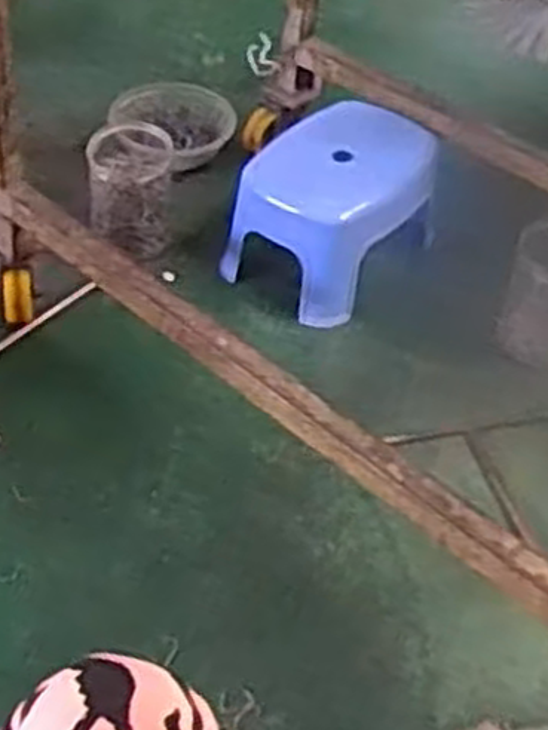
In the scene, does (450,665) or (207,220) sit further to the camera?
(207,220)

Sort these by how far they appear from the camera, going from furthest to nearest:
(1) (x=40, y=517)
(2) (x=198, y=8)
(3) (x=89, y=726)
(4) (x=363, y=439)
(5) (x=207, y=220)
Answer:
(2) (x=198, y=8) → (5) (x=207, y=220) → (1) (x=40, y=517) → (4) (x=363, y=439) → (3) (x=89, y=726)

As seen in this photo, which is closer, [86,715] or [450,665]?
[86,715]

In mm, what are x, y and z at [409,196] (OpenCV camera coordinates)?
(154, -195, 1235)

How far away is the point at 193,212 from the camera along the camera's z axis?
1377 mm

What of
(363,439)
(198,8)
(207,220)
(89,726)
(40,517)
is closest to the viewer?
(89,726)

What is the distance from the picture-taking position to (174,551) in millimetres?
988

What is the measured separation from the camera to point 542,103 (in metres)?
1.699

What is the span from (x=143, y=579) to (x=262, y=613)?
0.110 m

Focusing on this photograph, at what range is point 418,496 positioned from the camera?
86.7 centimetres

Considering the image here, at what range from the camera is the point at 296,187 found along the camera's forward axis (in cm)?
121.8

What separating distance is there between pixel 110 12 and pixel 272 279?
91.9 cm

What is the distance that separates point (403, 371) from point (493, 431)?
4.88 inches

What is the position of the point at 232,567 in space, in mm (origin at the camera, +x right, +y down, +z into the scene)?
(-39, 182, 983)

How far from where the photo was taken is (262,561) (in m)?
0.992

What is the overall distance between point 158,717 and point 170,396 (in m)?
0.639

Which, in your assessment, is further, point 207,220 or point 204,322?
point 207,220

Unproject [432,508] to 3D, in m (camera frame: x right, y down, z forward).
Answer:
(0.122, 0.110, 0.859)

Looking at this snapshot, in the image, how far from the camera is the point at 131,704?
47.7cm

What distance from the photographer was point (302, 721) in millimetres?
897

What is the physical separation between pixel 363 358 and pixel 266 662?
0.395 meters

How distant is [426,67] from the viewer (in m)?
1.765

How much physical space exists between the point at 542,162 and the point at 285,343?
0.356 metres
